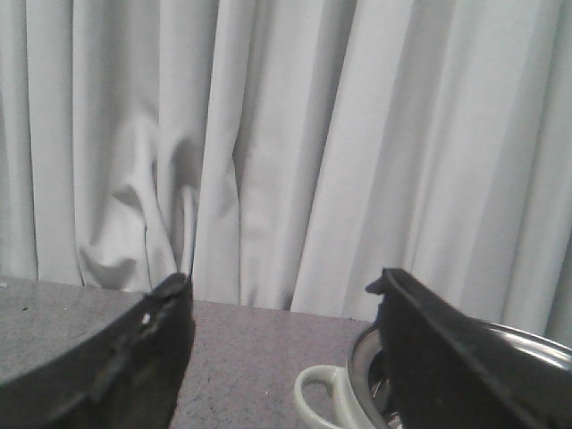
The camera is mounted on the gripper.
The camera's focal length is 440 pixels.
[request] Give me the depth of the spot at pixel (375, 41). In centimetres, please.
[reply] Approximately 60.0 centimetres.
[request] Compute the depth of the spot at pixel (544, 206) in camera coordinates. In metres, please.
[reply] Close to 0.664 metres.
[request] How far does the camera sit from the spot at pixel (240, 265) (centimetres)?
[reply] It's about 69.7 centimetres away.
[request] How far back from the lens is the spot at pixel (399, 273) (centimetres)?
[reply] 10.9 centimetres.
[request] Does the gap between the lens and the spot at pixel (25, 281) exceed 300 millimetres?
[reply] yes
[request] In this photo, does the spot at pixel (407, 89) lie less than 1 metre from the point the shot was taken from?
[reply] yes
